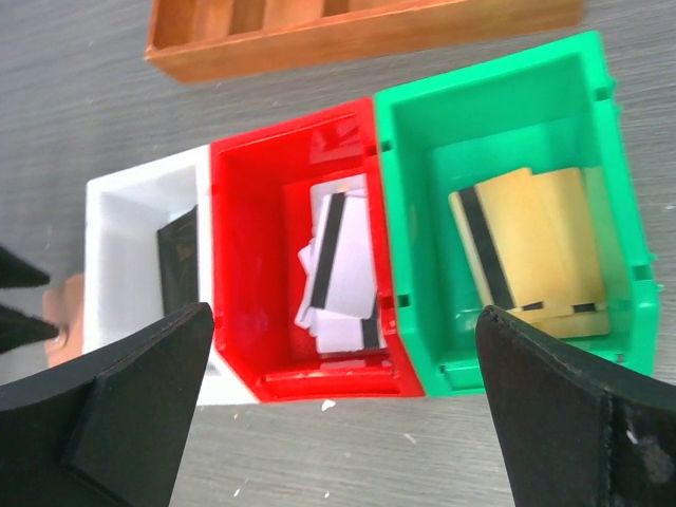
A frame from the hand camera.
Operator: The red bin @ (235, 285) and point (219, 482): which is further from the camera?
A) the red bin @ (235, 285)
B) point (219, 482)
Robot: B
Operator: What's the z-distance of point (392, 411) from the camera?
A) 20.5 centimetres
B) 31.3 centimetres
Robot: B
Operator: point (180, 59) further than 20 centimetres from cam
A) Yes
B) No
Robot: A
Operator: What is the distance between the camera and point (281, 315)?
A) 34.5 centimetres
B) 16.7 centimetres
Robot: A
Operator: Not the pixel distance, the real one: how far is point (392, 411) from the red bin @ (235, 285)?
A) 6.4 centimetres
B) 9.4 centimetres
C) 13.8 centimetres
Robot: C
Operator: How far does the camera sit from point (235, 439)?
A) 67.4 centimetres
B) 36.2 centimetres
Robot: B
